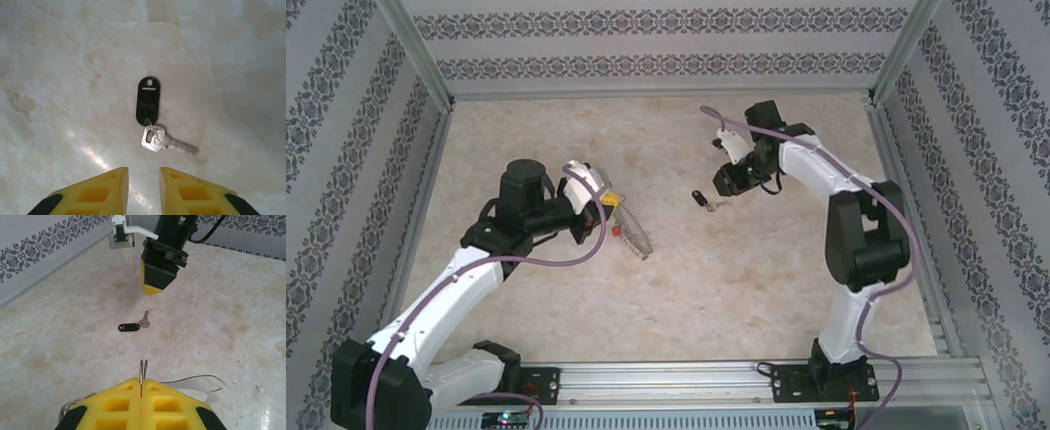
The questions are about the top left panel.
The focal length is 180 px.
1. What advance is still needed to bring the fingertips level with the silver key located at (169,142), in cm? No need to be exact.
7 cm
2. How far left/right, up/down and in/out from the fingertips is the black oval tag located at (148,105), in cm? No need to be exact.
right 0 cm; up 0 cm; forward 9 cm
3. Is the silver key located at (169,142) on the gripper's line, within 1.9 cm? (yes/no)
no
